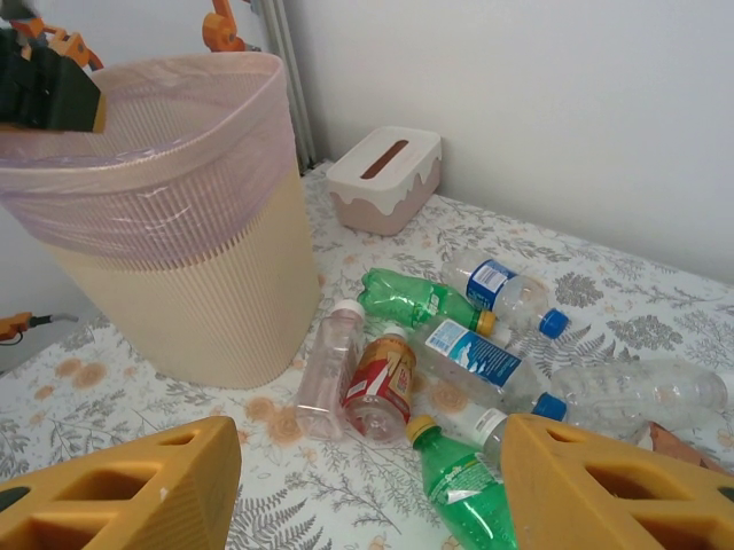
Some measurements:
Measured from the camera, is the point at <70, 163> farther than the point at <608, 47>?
nope
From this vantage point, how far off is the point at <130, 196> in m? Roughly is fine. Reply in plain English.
By my estimate, the point at <130, 196> is 0.32m from the camera.
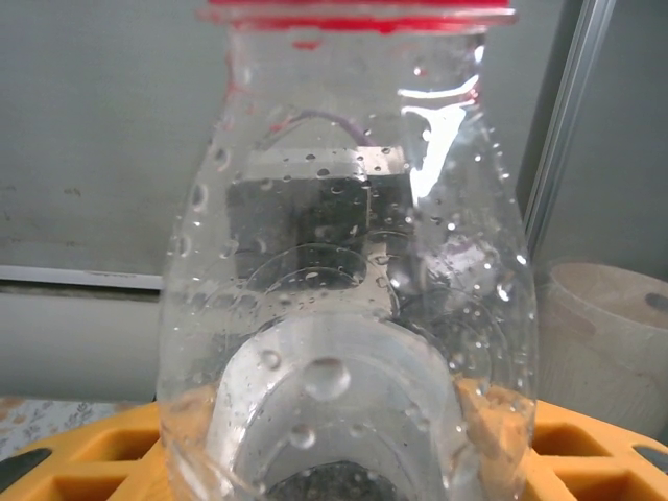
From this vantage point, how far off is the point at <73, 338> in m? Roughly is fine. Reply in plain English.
By my estimate, the point at <73, 338> is 0.84m from the camera.
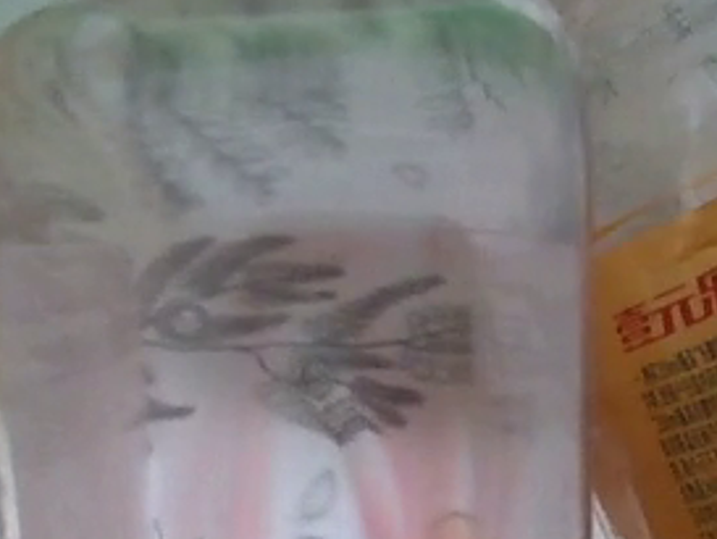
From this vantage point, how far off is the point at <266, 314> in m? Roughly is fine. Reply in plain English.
By my estimate, the point at <266, 314> is 0.06m from the camera.
